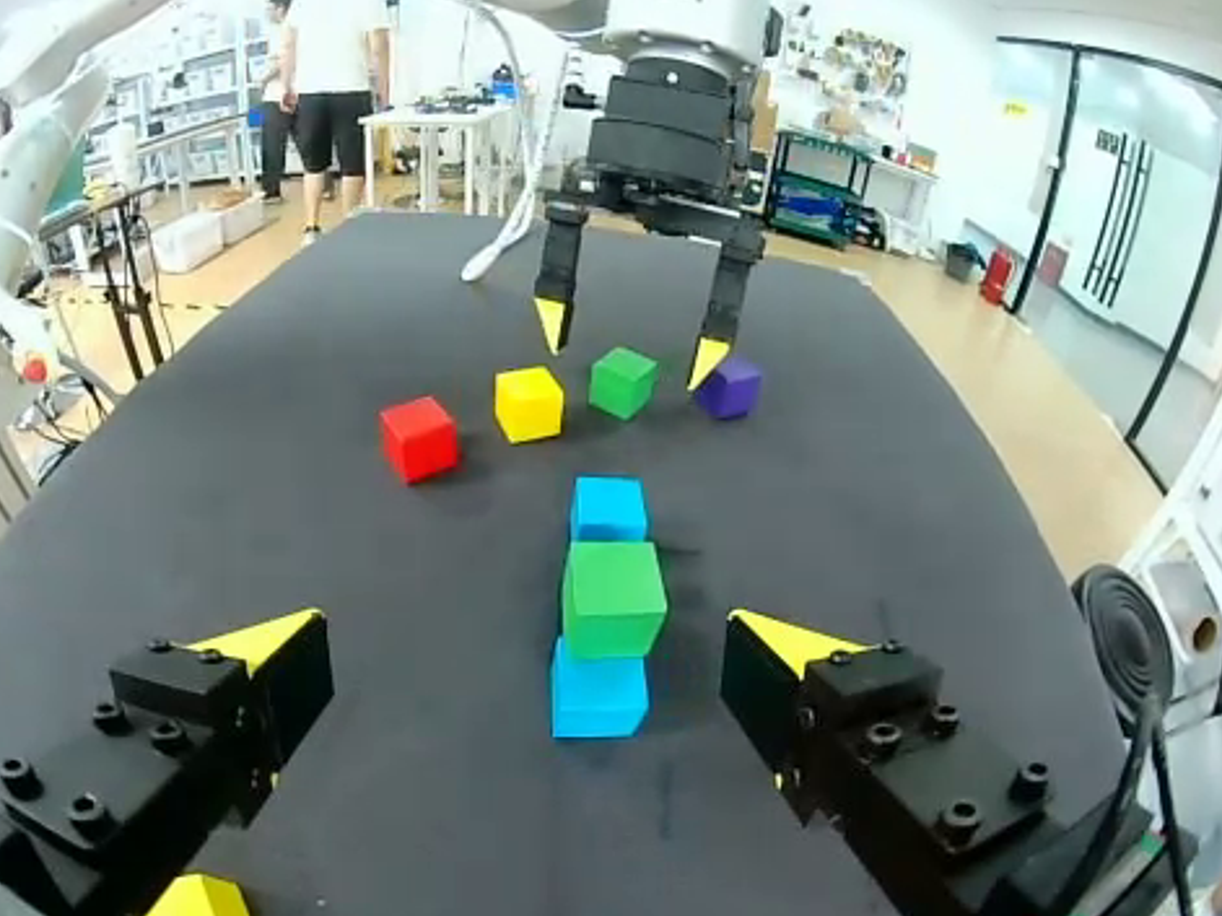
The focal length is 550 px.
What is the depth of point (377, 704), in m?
0.185
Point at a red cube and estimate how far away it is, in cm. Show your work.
Pixel: (421, 445)
Endpoints: (408, 402), (432, 476)
Apparent span = sqrt((432 - 408)**2 + (476 - 402)**2) = 78 px
Actual span ~ 4.1 cm
Depth = focal length * actual span / apparent span = 550 * 4.1 / 78 = 28.9 cm
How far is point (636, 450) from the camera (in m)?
0.318
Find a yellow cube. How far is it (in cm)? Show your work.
Pixel: (525, 393)
Endpoints: (529, 369), (529, 439)
Apparent span = 439 - 369 = 70 px
Actual span ~ 4.0 cm
Depth = focal length * actual span / apparent span = 550 * 4.0 / 70 = 31.4 cm
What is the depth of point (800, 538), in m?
0.268
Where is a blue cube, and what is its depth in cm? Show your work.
Pixel: (608, 512)
Endpoints: (572, 509), (644, 509)
Apparent span = 644 - 572 = 72 px
Actual span ~ 3.2 cm
Depth = focal length * actual span / apparent span = 550 * 3.2 / 72 = 24.4 cm
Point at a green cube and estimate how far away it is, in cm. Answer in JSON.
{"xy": [613, 577], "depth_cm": 17.3}
